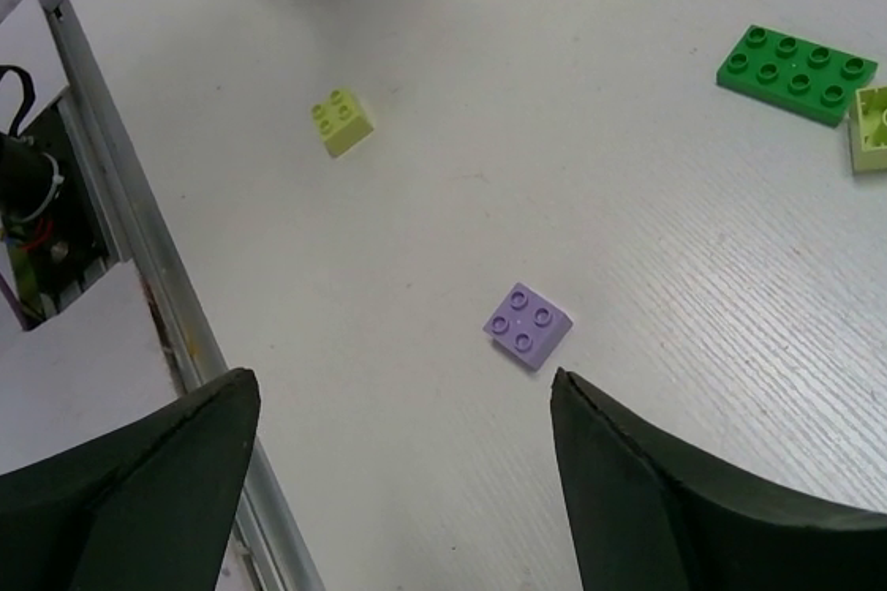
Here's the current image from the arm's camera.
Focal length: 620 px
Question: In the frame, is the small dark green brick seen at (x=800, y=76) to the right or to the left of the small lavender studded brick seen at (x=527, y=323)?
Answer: Right

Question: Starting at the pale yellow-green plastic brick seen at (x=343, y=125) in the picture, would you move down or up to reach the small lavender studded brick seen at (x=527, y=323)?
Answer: Down

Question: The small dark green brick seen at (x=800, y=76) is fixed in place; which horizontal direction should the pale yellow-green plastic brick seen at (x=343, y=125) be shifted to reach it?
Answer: Right

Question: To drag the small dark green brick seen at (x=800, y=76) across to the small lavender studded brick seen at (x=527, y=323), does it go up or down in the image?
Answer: Down

